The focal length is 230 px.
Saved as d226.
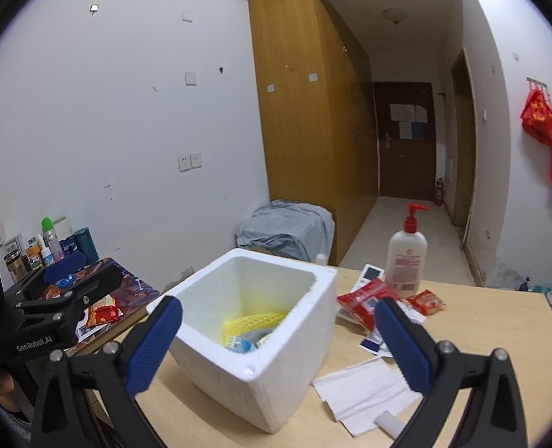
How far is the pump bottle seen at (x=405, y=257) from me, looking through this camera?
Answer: 0.39 metres
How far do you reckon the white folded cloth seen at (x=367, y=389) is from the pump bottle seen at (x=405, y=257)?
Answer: 0.25 metres
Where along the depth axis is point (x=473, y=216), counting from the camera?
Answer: 1.60 metres
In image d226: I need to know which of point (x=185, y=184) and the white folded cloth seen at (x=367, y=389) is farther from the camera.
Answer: Point (x=185, y=184)
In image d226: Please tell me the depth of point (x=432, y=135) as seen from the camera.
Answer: 2.98 metres
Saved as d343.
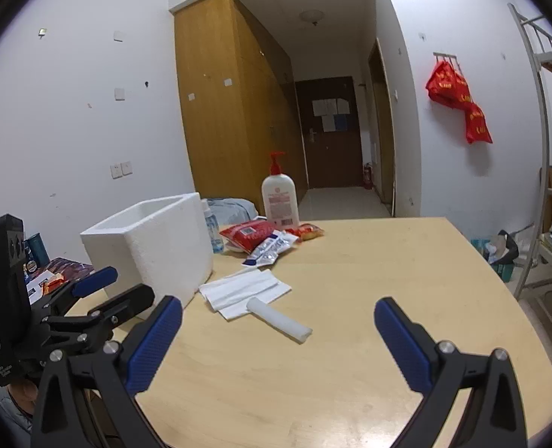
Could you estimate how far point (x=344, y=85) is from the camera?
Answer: 3.44 metres
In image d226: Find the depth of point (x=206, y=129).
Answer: 1.33 metres
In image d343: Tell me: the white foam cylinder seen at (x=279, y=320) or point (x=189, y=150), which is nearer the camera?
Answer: The white foam cylinder seen at (x=279, y=320)
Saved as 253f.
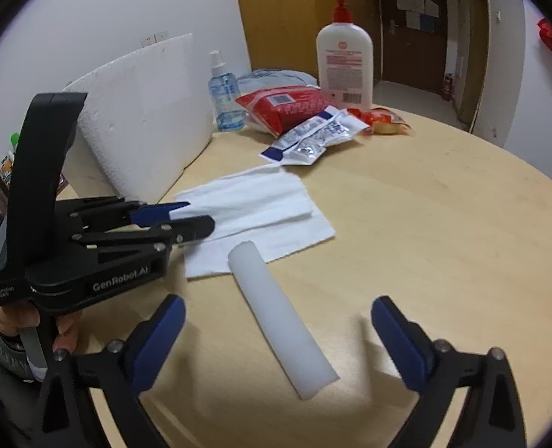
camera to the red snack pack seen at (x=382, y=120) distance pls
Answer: 0.25 metres
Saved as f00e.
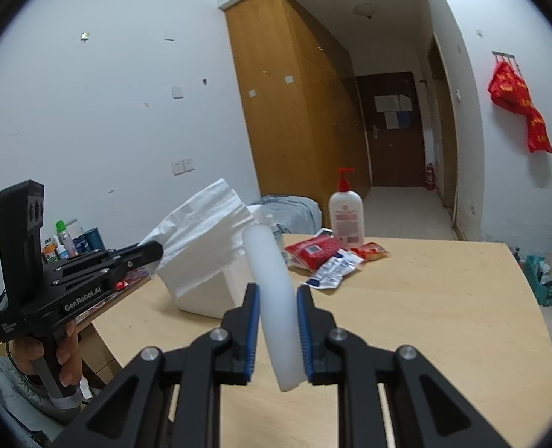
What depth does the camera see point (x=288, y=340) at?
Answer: 0.10 metres
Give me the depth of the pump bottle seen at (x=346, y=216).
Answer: 0.52 metres
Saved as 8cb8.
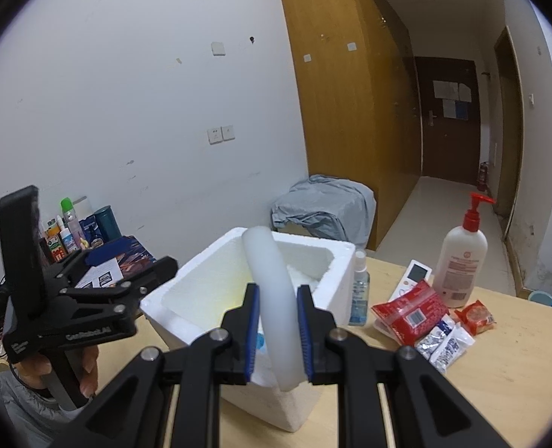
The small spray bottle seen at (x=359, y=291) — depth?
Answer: 0.30 metres
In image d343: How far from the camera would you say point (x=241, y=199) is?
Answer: 1.91 metres
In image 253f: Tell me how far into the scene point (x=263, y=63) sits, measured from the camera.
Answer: 1.46 metres
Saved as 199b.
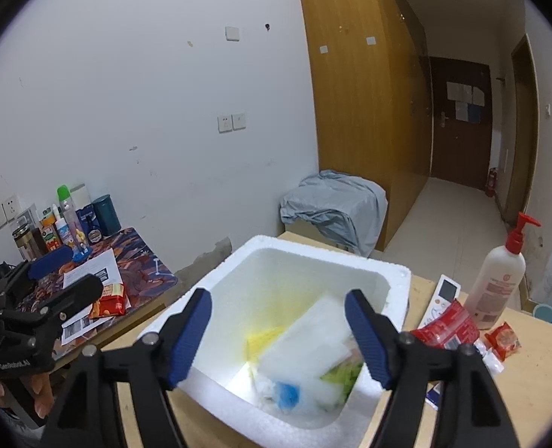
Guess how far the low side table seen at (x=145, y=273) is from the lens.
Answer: 0.49 metres
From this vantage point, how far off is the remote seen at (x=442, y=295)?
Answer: 0.30 metres
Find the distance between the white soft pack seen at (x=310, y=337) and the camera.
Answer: 0.21 metres
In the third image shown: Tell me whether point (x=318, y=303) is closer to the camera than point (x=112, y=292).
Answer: No
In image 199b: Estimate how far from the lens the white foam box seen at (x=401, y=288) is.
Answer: 0.17 metres
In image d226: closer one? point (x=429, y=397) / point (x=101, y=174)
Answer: Point (x=429, y=397)
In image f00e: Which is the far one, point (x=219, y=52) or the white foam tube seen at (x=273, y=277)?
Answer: Point (x=219, y=52)
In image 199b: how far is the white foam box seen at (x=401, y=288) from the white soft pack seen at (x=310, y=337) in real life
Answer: 0.10 metres
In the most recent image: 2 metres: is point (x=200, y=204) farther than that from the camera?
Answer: No
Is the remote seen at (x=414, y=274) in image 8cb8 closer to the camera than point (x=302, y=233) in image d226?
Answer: Yes
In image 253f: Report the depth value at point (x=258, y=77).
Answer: 1.43 metres
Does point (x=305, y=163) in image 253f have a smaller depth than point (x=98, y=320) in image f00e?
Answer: Yes
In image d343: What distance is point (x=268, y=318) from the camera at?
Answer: 0.29 metres
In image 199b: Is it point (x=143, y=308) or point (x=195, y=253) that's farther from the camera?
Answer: Point (x=195, y=253)
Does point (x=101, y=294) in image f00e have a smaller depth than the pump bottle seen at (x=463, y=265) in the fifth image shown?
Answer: Yes
